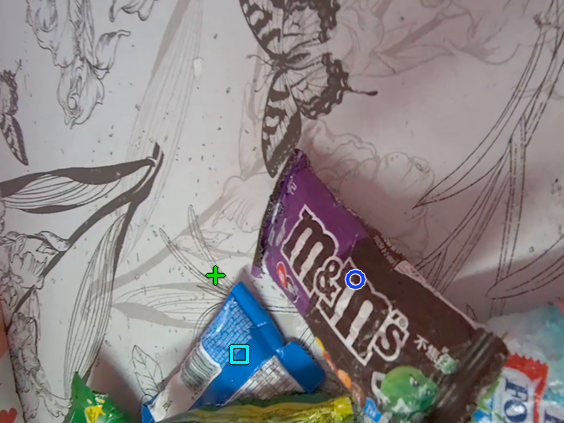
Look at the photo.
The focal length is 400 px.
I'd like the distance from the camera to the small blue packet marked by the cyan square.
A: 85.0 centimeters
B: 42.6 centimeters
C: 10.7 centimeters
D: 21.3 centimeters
D
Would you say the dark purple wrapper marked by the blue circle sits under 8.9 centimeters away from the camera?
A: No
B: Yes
A
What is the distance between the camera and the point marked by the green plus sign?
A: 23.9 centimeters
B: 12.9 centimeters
A
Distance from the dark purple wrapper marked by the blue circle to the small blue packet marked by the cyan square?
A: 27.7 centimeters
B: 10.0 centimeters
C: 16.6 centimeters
B
